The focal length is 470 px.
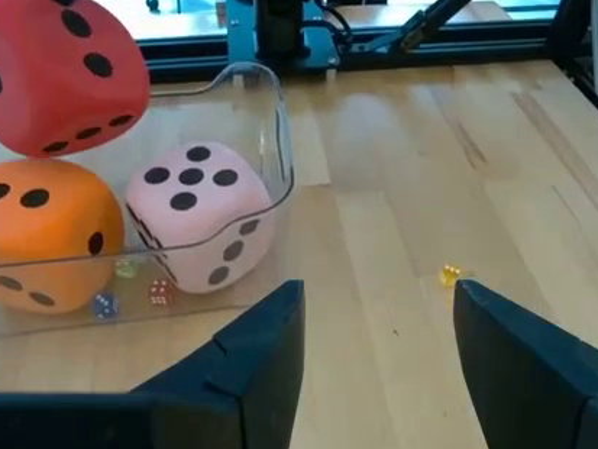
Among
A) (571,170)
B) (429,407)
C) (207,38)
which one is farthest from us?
(207,38)

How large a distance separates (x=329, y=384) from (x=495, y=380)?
233 millimetres

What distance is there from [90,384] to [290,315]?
0.882 feet

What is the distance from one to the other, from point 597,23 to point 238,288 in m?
0.534

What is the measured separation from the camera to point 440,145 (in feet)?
1.555

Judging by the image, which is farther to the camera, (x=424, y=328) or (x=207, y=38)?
(x=207, y=38)

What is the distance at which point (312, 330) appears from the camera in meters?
0.328

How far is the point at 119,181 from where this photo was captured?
446mm

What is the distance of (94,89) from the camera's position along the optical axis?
0.298 metres

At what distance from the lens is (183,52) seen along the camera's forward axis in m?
0.623

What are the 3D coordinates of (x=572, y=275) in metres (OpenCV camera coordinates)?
(0.217, 0.041, 0.356)

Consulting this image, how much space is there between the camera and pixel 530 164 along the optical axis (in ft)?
1.482

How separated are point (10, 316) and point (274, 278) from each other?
0.582 feet

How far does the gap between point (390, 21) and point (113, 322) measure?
1.758ft

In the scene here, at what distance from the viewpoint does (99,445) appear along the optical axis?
38 millimetres

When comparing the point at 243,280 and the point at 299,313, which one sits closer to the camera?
the point at 299,313

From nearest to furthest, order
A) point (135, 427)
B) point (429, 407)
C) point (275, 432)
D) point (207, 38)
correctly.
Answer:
point (135, 427), point (275, 432), point (429, 407), point (207, 38)

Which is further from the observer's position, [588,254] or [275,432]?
[588,254]

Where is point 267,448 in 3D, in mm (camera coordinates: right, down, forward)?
(-5, 35, 73)

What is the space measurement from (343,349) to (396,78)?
14.35 inches

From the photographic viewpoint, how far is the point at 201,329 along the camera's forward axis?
331 millimetres

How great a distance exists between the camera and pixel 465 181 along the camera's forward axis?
0.434m

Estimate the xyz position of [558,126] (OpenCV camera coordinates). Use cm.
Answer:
(28.6, -10.8, 49.5)
